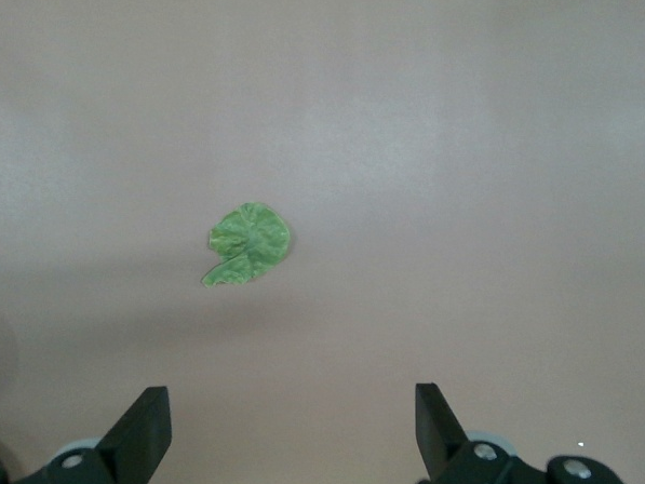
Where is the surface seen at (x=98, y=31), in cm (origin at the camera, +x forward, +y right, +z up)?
(57.7, -31.4, 29.5)

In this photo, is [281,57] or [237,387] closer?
[281,57]

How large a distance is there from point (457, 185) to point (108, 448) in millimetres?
596

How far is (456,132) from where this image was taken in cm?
62.1

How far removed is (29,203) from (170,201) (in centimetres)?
20.3

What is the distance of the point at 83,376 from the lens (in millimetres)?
635

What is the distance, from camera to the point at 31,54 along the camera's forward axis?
22.70 inches

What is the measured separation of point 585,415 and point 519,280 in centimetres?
26.2

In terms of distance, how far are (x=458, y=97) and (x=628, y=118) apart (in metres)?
0.267

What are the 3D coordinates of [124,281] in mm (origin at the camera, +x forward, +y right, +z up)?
(621, -295, -59)

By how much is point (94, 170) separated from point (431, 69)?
0.512 metres

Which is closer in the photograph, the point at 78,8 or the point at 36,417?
the point at 78,8

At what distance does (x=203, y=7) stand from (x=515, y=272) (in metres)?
0.608

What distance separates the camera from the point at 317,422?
0.665 meters

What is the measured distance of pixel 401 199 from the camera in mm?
628

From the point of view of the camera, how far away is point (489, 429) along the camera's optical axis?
68.2 centimetres

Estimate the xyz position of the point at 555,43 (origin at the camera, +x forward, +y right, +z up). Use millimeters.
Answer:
(612, 346, 294)

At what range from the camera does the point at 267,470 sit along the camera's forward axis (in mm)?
670

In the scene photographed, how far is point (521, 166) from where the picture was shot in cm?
63.2

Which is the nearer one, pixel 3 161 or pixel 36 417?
pixel 3 161

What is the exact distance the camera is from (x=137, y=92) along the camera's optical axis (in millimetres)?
590
